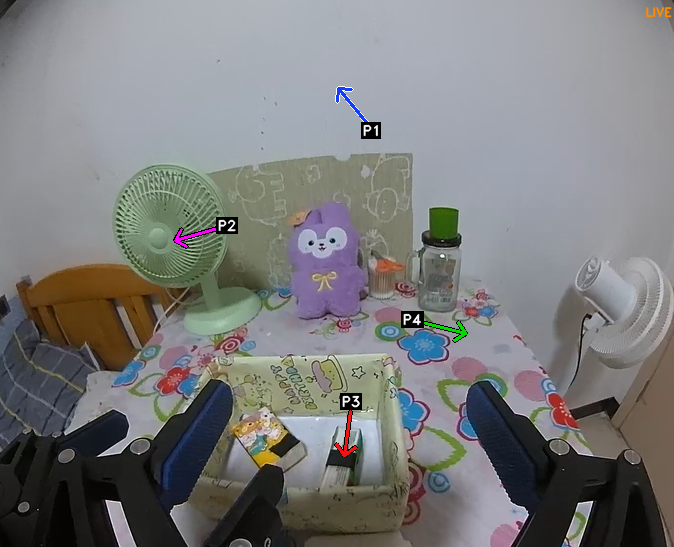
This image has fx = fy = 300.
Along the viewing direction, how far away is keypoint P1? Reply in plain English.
Estimated at 51.0 cm.
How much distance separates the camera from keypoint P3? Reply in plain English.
Looks like 21.7 cm.
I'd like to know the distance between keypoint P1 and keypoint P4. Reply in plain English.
51.6 cm or so.
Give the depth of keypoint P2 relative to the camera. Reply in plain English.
It's roughly 40.8 cm from the lens.
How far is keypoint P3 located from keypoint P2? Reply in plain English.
37.8 cm or so.
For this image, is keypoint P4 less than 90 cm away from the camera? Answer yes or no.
Yes
